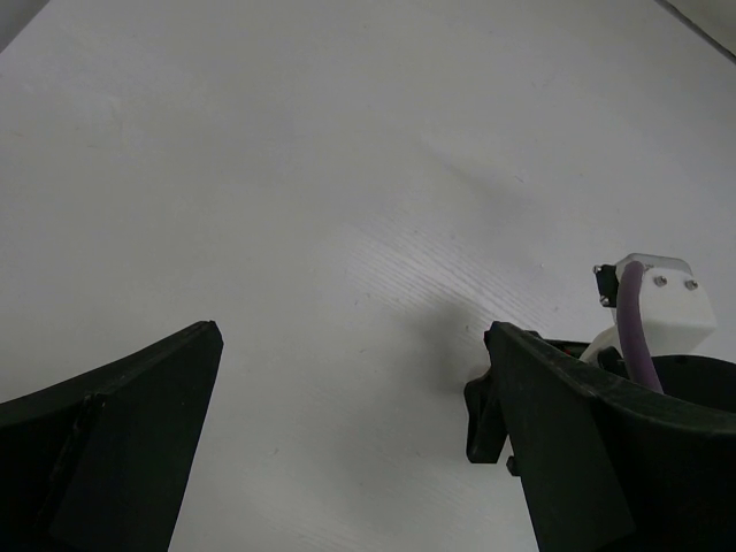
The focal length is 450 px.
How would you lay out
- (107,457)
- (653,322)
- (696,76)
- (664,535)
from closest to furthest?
(664,535)
(107,457)
(653,322)
(696,76)

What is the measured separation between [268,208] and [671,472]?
13.05 inches

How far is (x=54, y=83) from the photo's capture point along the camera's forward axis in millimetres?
334

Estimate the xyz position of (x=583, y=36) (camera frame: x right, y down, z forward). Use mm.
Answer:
(215, -250, 452)

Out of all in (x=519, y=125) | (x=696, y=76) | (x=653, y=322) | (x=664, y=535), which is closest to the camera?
(x=664, y=535)

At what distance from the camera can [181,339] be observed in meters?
0.124

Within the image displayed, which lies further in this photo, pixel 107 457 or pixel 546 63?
pixel 546 63

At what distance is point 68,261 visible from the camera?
1.050ft

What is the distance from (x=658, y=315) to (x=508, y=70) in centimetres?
30.1

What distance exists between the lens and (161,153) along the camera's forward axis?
344 millimetres

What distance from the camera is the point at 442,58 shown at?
410 mm

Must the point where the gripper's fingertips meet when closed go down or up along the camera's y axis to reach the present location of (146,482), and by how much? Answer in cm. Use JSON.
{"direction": "down", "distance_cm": 2.9}

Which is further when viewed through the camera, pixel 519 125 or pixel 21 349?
pixel 519 125

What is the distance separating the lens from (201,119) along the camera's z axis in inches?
13.95

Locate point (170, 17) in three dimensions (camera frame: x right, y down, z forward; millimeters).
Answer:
(-162, -214, 360)

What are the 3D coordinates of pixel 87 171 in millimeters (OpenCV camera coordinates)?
(-210, -82, 331)

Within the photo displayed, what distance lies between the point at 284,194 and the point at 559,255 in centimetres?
25.1

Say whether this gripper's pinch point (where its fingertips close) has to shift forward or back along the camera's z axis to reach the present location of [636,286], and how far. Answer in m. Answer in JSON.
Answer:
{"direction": "forward", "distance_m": 0.072}

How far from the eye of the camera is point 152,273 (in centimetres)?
33.1

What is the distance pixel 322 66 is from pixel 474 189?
0.554 feet

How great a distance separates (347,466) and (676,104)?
1.597 feet

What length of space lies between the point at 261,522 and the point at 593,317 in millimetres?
329

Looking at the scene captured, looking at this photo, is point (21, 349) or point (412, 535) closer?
point (21, 349)

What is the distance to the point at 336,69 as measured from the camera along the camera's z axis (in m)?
0.385

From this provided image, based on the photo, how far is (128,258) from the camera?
0.329m

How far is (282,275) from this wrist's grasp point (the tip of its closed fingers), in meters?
0.214

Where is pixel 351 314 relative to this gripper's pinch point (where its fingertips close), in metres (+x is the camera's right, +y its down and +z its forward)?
(-0.010, 0.009, 0.211)
